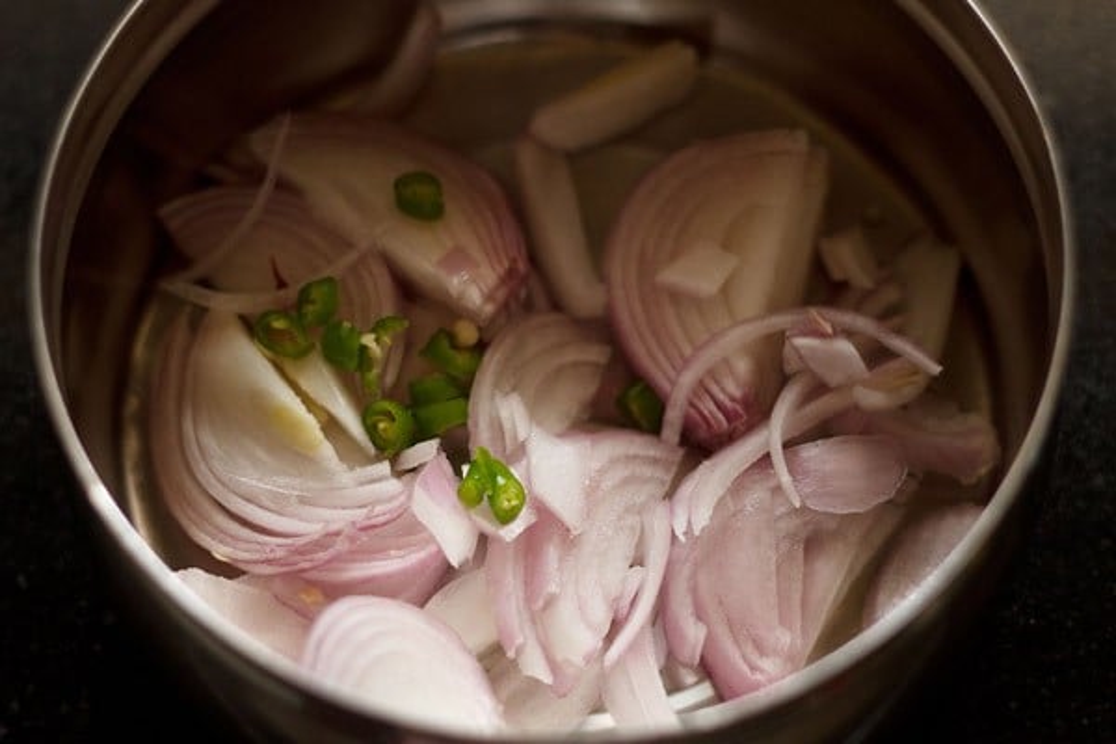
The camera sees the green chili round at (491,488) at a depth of 33.5 cm.
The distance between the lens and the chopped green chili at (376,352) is 35.5 cm.
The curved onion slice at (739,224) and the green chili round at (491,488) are 6.5 cm apart.
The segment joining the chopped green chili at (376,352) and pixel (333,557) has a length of 3.6 cm.
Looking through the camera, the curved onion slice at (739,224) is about 37.0 cm away.
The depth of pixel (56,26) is 39.3 cm.
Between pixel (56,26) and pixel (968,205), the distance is 15.4 cm.
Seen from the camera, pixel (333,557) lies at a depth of 33.5 cm.
